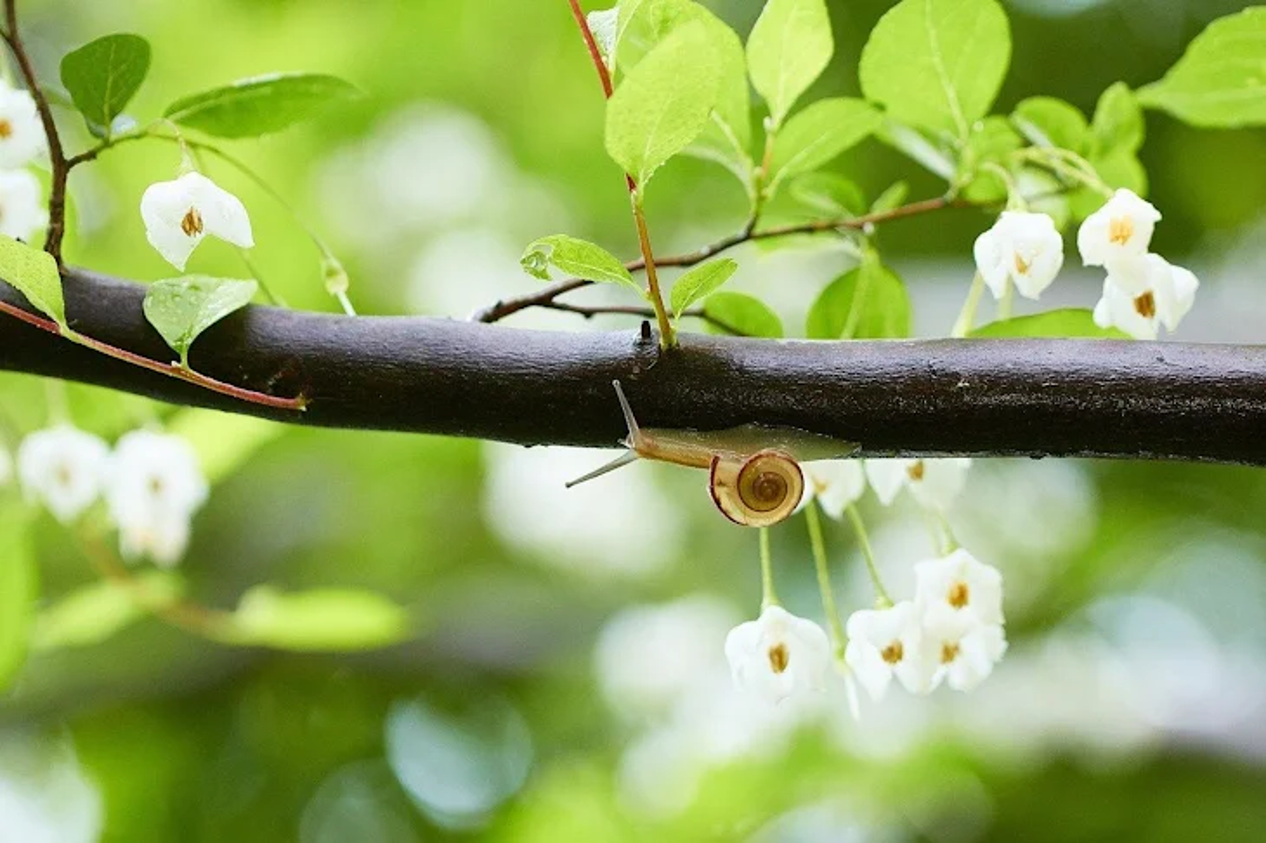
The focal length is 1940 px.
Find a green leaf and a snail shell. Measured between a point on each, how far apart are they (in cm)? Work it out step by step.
Green leaf: at (261, 104), depth ≈ 36.2 cm
Snail shell: at (756, 488), depth ≈ 30.7 cm
Difference across the image ≈ 11.3 cm
Depth difference = 36.2 - 30.7 = 5.5 cm
Total distance = √(difference across the image² + depth difference²) = √(11.3² + 5.5²) = 12.6 cm
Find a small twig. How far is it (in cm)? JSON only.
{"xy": [717, 248], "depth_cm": 36.9}
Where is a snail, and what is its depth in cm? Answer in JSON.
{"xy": [734, 463], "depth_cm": 31.1}
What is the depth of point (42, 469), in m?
0.443
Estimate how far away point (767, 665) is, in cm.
36.4
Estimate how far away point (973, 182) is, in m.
0.403
